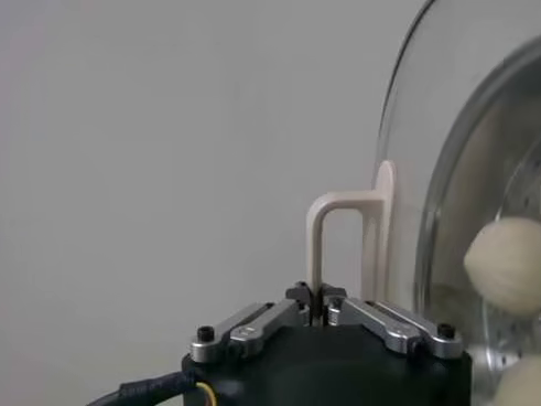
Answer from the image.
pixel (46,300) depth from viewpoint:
61.5 cm
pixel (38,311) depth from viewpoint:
61.9 cm
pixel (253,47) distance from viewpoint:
53.5 cm
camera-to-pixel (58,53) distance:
56.7 cm
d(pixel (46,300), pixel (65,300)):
3.2 cm
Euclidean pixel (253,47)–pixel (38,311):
54.9 cm
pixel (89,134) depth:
57.7 cm
